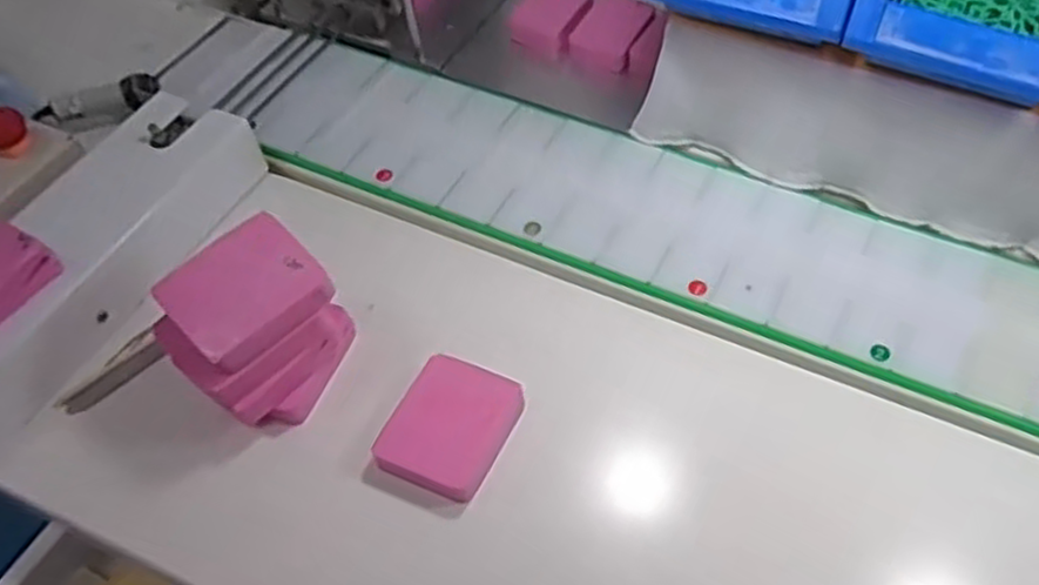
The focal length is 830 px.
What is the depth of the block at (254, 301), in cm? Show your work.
Edge pixels: (160, 325), (288, 229)
Physical size ≈ 8.2 cm
Size in pixels = √((288 − 160)² + (325 − 229)²) = 160 px
Distance from the camera = focal length × physical size ÷ size in pixels = 830 × 8.2 ÷ 160 = 42.5 cm
